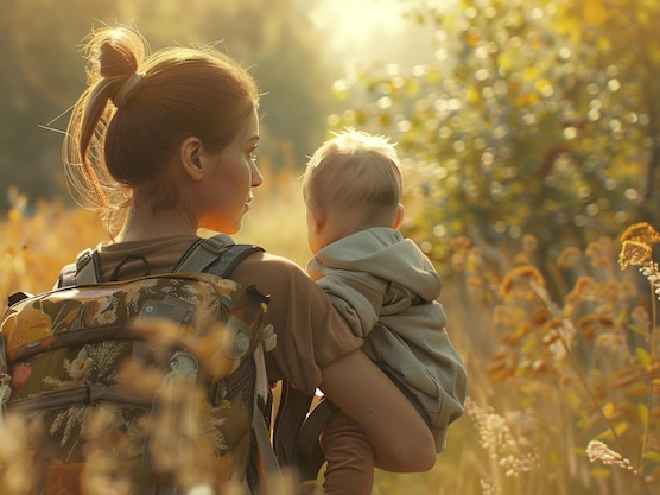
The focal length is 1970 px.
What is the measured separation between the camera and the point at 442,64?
510 inches

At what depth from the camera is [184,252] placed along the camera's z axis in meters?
4.03

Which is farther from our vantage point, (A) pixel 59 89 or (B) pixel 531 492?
(A) pixel 59 89

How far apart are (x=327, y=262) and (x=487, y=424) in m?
0.96

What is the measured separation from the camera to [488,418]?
18.3ft

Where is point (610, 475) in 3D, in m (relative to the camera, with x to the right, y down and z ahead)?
(1.00, 0.81, 6.98)

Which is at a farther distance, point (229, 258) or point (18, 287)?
point (18, 287)

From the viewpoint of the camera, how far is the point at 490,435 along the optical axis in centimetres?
563

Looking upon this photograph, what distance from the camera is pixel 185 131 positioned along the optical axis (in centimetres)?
416

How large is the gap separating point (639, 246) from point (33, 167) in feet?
183

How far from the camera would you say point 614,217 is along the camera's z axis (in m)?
11.8

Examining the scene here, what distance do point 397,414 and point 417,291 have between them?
0.63 meters

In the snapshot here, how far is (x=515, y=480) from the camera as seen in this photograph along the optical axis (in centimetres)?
645

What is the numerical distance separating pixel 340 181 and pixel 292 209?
22.0 metres

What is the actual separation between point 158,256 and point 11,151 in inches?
2156

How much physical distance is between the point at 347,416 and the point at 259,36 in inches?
2380

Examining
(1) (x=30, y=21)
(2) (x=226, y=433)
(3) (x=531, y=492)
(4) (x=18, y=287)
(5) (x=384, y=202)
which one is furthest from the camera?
(1) (x=30, y=21)

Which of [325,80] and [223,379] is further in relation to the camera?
[325,80]

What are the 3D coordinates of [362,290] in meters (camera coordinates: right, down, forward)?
(0.08, 0.10, 4.60)

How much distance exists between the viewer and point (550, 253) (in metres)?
12.2

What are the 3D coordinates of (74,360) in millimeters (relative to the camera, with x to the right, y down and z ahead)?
(-485, 214, 3734)

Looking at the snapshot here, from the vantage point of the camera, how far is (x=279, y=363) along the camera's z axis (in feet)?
13.2

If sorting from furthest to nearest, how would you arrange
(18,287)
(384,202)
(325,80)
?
(325,80) > (18,287) > (384,202)
